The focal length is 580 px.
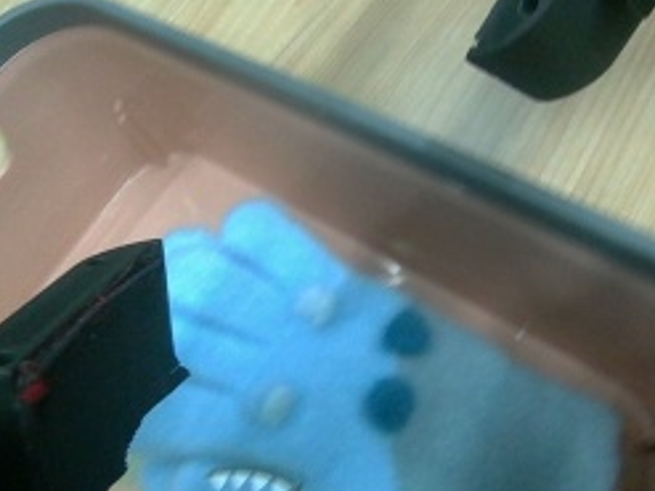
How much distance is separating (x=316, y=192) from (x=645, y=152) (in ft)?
0.417

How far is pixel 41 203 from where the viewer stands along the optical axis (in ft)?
0.811

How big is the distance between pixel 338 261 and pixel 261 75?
0.185 feet

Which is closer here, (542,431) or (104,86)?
(542,431)

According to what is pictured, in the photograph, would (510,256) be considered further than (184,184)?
No

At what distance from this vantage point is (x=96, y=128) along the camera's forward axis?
0.250m

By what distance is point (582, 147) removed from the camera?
22.2cm

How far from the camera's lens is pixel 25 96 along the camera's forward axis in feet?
0.733

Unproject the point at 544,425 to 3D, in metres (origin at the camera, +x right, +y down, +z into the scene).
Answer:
(0.056, 0.046, 0.142)

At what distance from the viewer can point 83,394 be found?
0.073m

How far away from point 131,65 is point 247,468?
0.491 ft

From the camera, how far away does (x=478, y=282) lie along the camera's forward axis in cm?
18.5

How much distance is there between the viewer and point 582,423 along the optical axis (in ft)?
0.463

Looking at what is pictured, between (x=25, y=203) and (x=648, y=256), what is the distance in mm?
228

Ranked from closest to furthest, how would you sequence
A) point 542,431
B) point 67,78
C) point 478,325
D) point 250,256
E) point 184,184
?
point 542,431, point 250,256, point 478,325, point 67,78, point 184,184

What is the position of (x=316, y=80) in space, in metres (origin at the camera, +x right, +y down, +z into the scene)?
(-0.005, -0.078, 0.275)

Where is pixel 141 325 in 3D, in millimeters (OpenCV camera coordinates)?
(-27, 12, 87)

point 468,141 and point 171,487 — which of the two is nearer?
point 171,487

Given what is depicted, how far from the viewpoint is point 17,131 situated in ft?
0.745

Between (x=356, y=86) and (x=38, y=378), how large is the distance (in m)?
0.224

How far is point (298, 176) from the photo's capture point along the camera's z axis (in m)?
0.207

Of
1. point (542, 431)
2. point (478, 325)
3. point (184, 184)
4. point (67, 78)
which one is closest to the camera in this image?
point (542, 431)
